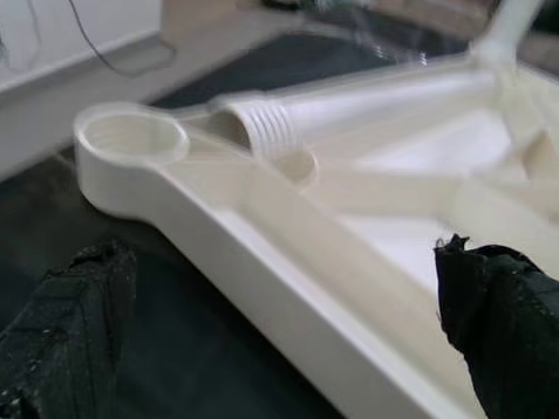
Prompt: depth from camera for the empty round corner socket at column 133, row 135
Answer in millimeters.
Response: 217 millimeters

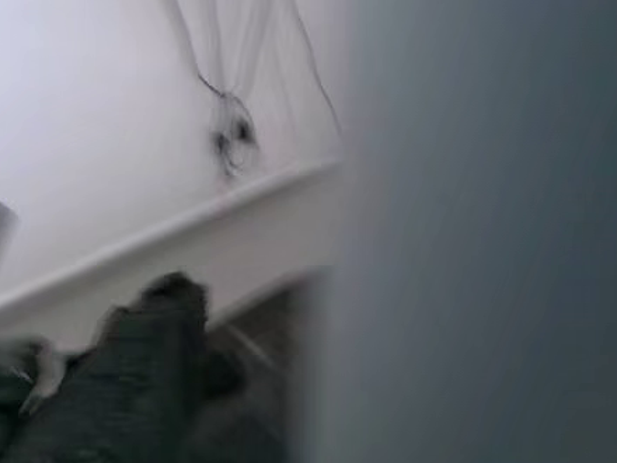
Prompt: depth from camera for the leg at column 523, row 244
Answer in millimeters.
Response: 76 millimeters

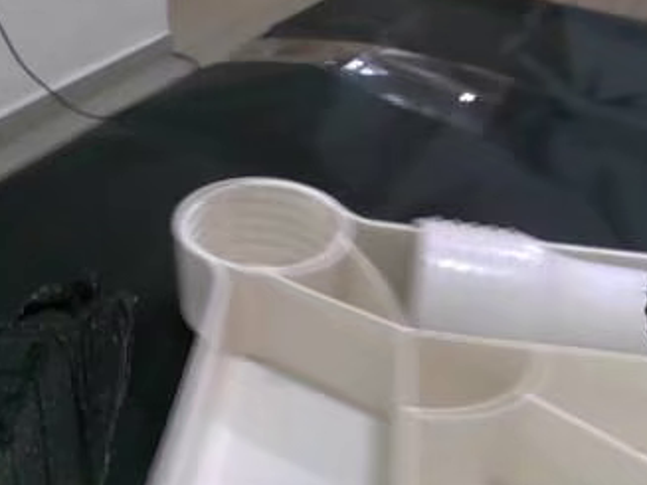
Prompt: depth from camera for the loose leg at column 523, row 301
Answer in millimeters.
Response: 203 millimeters

